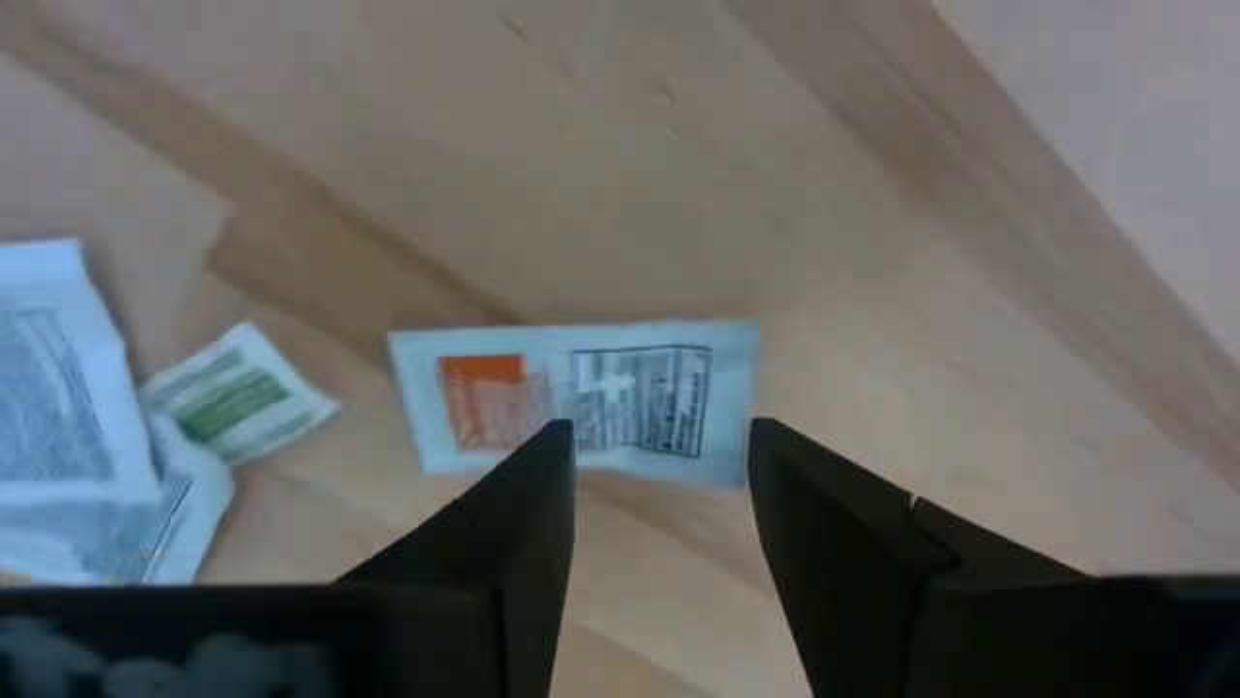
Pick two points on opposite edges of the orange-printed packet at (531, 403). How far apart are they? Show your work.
True size ≈ 6.4 cm
Opposite edges: (403, 403), (750, 403)
Apparent size = 750 − 403 = 347 px
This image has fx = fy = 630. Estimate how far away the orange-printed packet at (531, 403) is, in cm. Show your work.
Distance from the camera = focal length × true size / apparent size = 630 × 6.4 / 347 = 11.6 cm
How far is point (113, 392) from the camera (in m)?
0.109
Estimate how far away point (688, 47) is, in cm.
9.1
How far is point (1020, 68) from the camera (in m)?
0.092
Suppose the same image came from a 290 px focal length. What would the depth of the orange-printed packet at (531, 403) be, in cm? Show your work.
Distance from the camera = focal length × true size / apparent size = 290 × 6.4 / 347 = 5.3 cm
